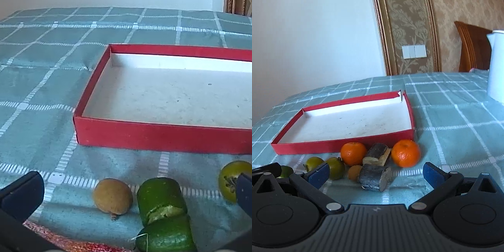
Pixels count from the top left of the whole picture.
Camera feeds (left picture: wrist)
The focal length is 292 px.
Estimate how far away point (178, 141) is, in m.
0.258
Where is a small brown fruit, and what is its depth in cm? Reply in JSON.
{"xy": [113, 195], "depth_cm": 19.9}
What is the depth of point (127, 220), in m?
0.202
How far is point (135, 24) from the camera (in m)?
0.598
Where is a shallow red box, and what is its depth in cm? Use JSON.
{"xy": [222, 136], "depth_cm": 24.9}
